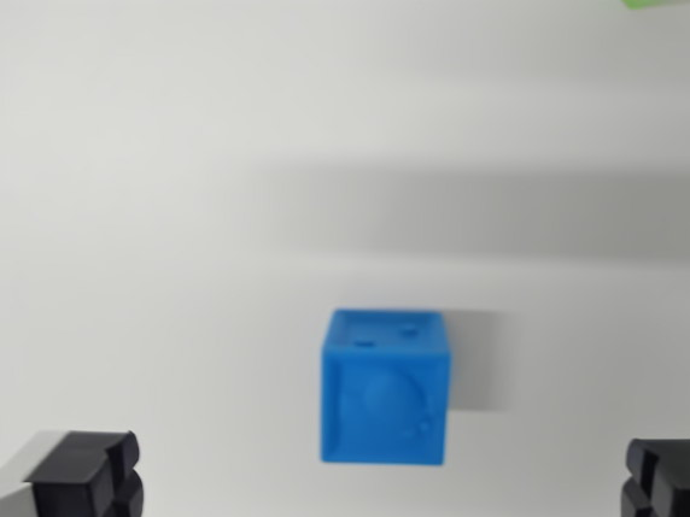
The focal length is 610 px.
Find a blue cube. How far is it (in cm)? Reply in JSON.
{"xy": [384, 358], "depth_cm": 24.8}
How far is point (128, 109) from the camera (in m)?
0.271
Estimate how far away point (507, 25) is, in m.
0.262
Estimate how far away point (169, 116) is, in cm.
27.2
